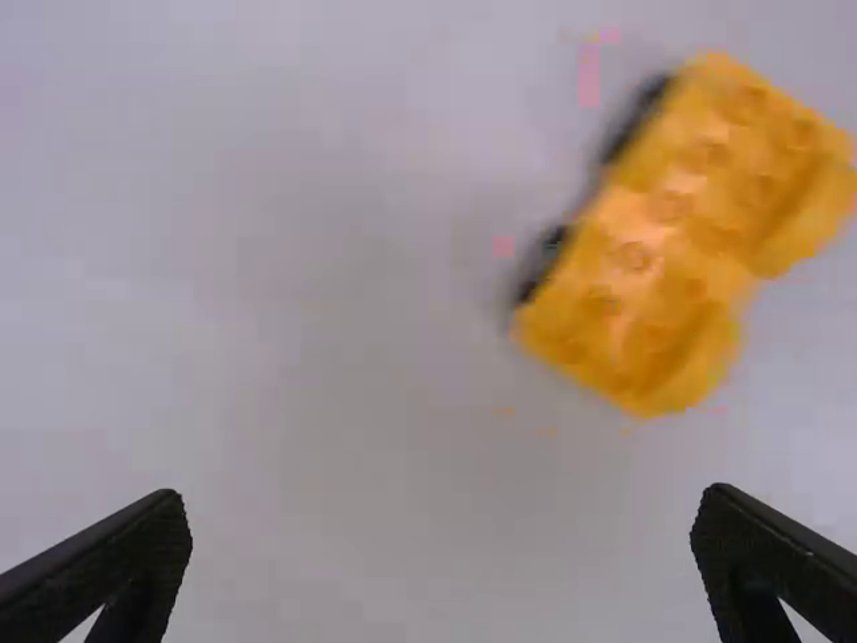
measured depth of the yellow block car: 146 mm
lateral gap from the jaws to the yellow block car: 64 mm to the right
Cam-frame fingertip up/down to face the yellow block car: up
